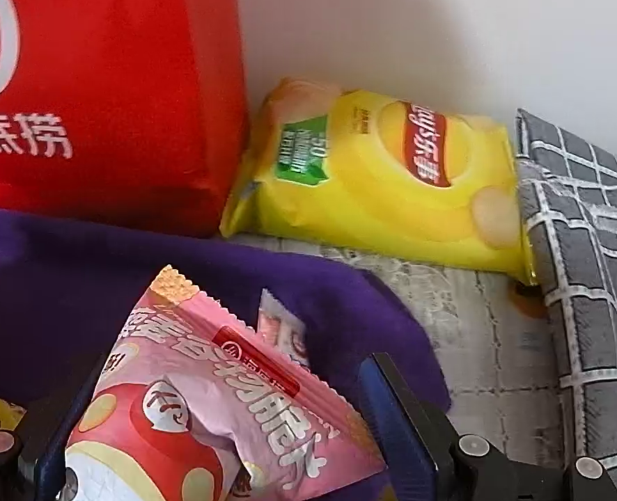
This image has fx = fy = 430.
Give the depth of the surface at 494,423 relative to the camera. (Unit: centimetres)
19.4 centimetres
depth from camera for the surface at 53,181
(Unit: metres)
0.187 metres
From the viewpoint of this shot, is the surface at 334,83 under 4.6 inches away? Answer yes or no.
no
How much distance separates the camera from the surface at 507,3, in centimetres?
23.3 centimetres
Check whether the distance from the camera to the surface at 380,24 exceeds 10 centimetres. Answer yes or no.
yes
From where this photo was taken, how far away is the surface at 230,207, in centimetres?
21.7 centimetres
